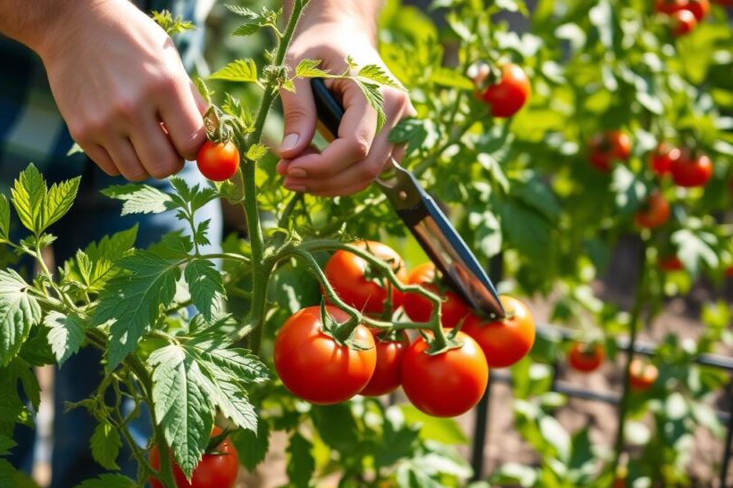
Prompt: What's the span of the serrated green leaf at (181, 403) along its longest direction?
Response: About 0.082 m

Prompt: I'm curious how long the cluster of red tomatoes at (395, 351) is.
Response: About 0.182 m

Prompt: What's the overall length of the pruning shears?
Response: About 0.234 m

Prompt: What would you say the width of the red ripe tomato at (322, 358) is?
Response: About 0.070 m

Prompt: Now find how far the pruning shears at (420, 219) is from the red ripe tomato at (322, 358).
Response: About 0.181 m

